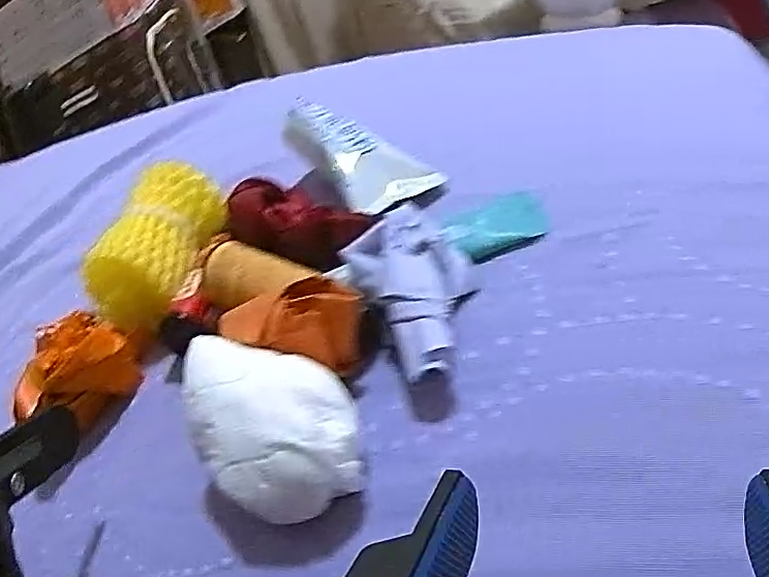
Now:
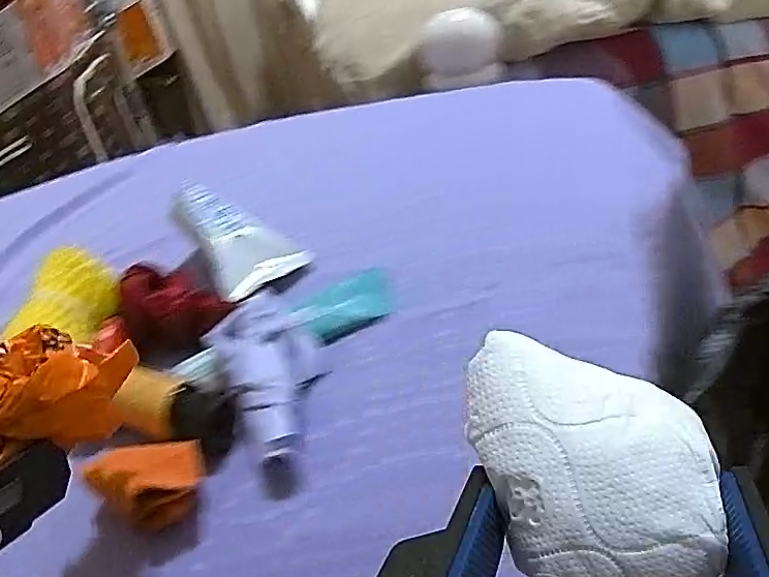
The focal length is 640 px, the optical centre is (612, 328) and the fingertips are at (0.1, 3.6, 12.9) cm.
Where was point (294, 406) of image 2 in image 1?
[448, 321]
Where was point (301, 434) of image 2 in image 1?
[457, 351]
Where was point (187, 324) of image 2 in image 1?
[312, 239]
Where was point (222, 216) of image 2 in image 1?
[346, 134]
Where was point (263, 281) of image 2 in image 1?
[398, 197]
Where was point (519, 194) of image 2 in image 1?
[667, 127]
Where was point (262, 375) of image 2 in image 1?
[412, 286]
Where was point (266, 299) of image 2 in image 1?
[408, 212]
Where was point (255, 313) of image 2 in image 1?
[398, 226]
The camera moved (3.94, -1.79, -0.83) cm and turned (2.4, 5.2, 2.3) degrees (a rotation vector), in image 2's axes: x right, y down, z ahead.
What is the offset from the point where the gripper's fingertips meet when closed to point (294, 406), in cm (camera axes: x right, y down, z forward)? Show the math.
Same point in image 1: (448, 321)
Lens distortion: too large to triangulate
Estimated depth ~ 19.1 cm
Right of the camera ~ -10.5 cm
Down from the camera ~ 2.6 cm
From the fingertips = (right, down, depth) - fingertips = (-10.5, 2.6, 19.1) - (0.1, 3.6, 12.9) = (-10.6, -1.0, 6.2) cm
Between the fingers? no
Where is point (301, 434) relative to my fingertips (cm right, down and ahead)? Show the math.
Same point in image 1: (457, 351)
Lens distortion: too large to triangulate
Estimated depth ~ 19.5 cm
Right of the camera ~ -10.5 cm
Down from the camera ~ 3.6 cm
From the fingertips = (right, down, depth) - fingertips = (-10.5, 3.6, 19.5) - (0.1, 3.6, 12.9) = (-10.6, 0.0, 6.6) cm
Between the fingers? no
